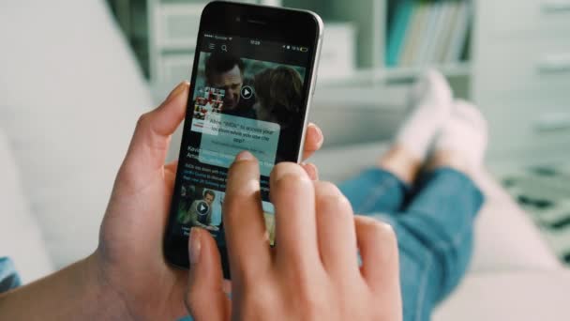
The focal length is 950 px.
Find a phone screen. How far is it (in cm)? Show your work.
Location: (238, 122)
Edges: (187, 235), (272, 41)
Apparent size = sqrt((272 - 187)^2 + (235 - 41)^2) = 212 px
True size: about 11.3 cm
Distance = focal length * true size / apparent size = 950 * 11.3 / 212 = 50.6 cm
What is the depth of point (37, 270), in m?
0.596
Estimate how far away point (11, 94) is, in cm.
61.6
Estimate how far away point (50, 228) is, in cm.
62.7
